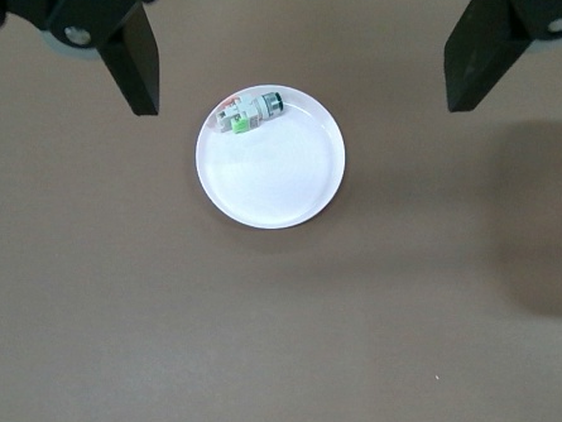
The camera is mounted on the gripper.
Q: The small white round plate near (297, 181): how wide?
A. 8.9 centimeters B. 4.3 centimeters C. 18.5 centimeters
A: C
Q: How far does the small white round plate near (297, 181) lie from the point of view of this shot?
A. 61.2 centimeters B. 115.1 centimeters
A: A
